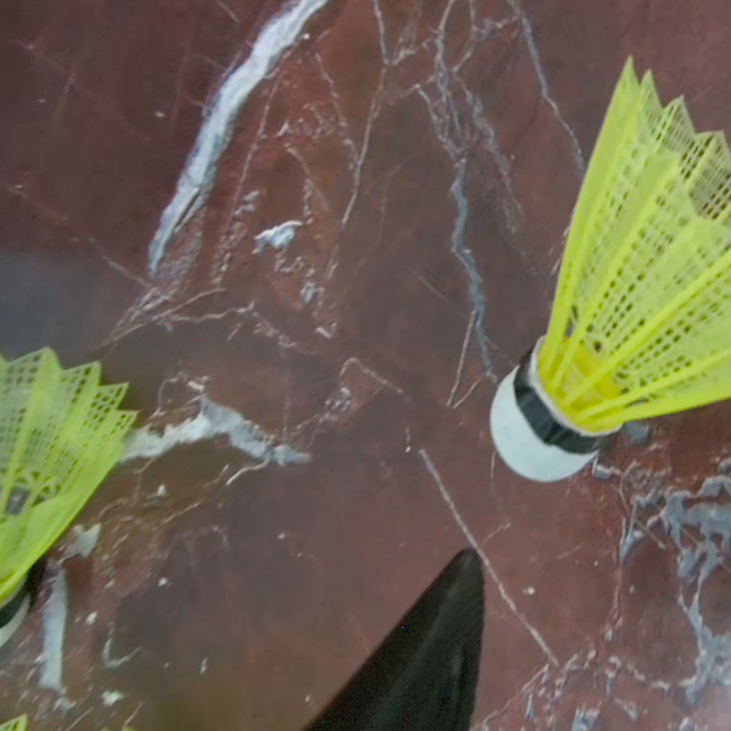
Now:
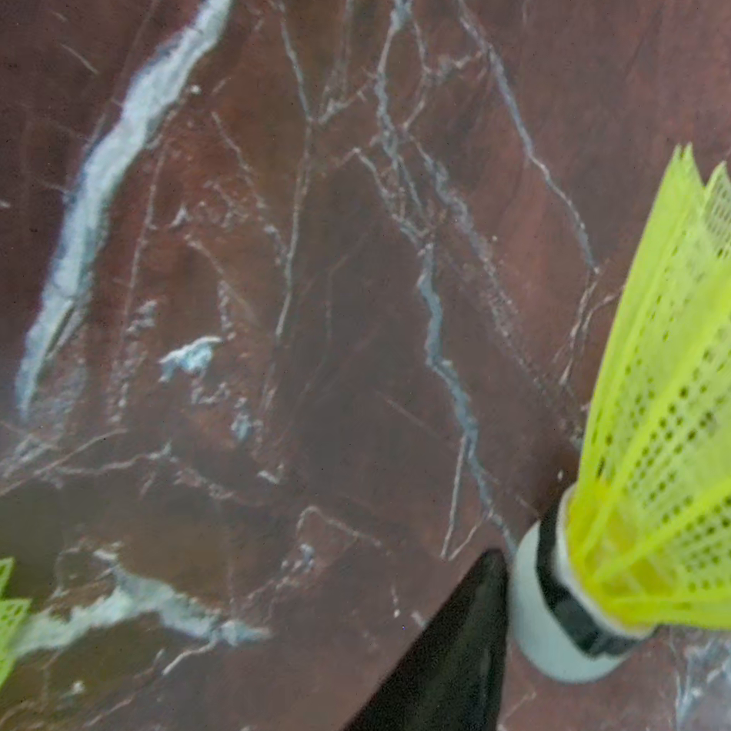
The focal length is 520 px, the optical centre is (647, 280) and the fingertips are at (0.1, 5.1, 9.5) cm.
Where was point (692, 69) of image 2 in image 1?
[673, 35]
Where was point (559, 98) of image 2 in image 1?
[571, 53]
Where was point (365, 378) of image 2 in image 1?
[405, 260]
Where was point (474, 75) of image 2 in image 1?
[509, 34]
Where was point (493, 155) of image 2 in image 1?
[517, 94]
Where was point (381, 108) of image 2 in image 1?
[438, 55]
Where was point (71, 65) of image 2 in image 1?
[221, 16]
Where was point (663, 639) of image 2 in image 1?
[615, 485]
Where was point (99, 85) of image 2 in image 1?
[239, 30]
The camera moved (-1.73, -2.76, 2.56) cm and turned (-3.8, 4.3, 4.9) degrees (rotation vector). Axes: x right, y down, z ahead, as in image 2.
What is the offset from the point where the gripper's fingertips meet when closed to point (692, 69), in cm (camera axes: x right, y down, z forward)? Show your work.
Match in image 1: (673, 35)
Lens distortion: small
Without the rotation = (673, 35) rotated by (3.8, -4.3, -4.9) degrees = (611, -8)
Shift in x = 611 - 692 = -81 px
Pixels from centre = 611 - 647 = -36 px
Depth = (focal length * move right - pixels from centre * move ahead) / shift = (520 * (-1.73) - (-36) * 2.56) / (-81) = (-899.6 - (-92.16)) / (-81) = -807.44 / (-81) = 10.0 cm
Right of the camera ~ 0.9 cm
Down from the camera ~ -3.8 cm
Offset = (right, down, depth) - fingertips = (0.9, -3.8, 10.0) - (0.1, 5.1, 9.5) = (0.8, -8.9, 0.5) cm
Would closing now pinch that exact spot? no
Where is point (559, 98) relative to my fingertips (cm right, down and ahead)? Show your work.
Match in image 1: (571, 53)
Lens distortion: small, but non-square pixels can throw off triangulation
Depth by eye ~ 10.4 cm
Right of the camera ~ -1.8 cm
Down from the camera ~ -3.4 cm
Offset = (right, down, depth) - fingertips = (-1.8, -3.4, 10.4) - (0.1, 5.1, 9.5) = (-1.9, -8.5, 0.9) cm
Would closing now pinch that exact spot? no
